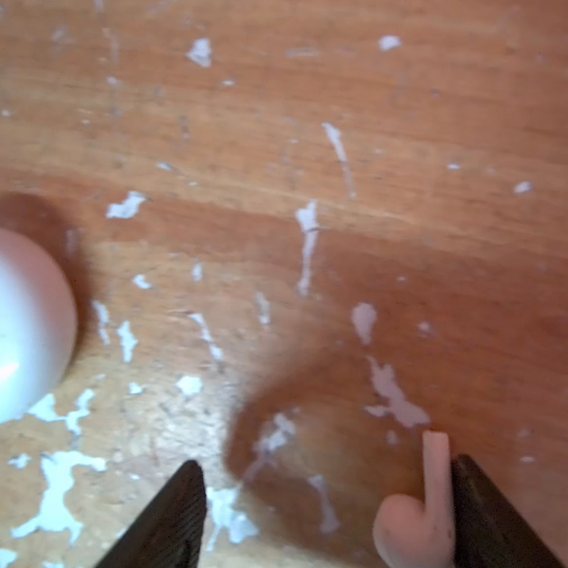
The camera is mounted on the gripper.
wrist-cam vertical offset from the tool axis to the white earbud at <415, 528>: down: 0.008 m
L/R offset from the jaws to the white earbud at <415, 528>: right: 0.022 m
